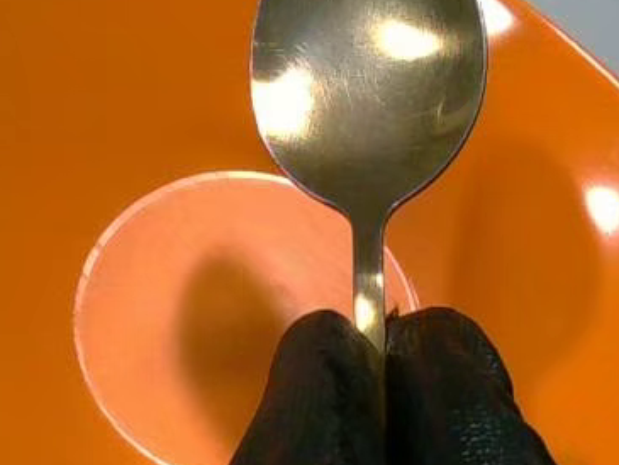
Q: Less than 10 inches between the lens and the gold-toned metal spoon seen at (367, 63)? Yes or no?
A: Yes.
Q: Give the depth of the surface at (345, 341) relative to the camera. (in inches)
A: 3 inches.
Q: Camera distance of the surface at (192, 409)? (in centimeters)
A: 16 centimeters.
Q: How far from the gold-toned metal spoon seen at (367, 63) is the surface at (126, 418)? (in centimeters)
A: 10 centimeters.
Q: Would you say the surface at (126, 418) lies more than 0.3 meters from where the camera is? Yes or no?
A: No.
